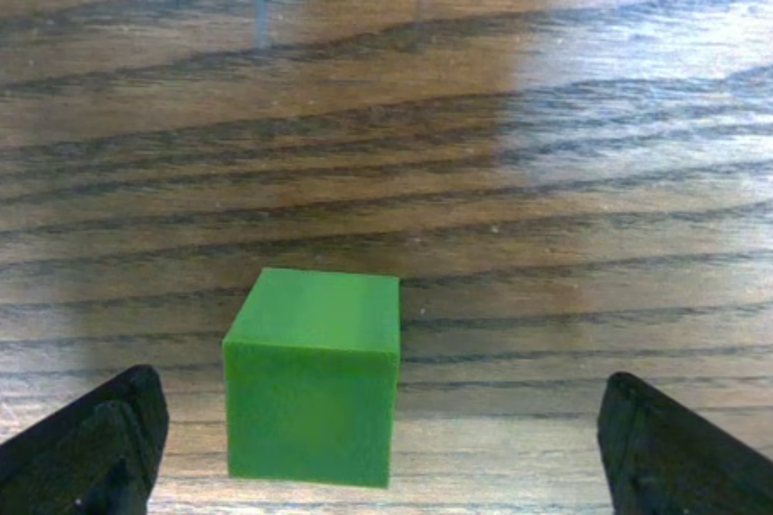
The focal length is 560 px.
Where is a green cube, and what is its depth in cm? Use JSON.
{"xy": [310, 399], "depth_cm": 8.4}
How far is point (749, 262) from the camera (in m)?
0.103
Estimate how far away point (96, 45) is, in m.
0.092
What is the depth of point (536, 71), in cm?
9.2
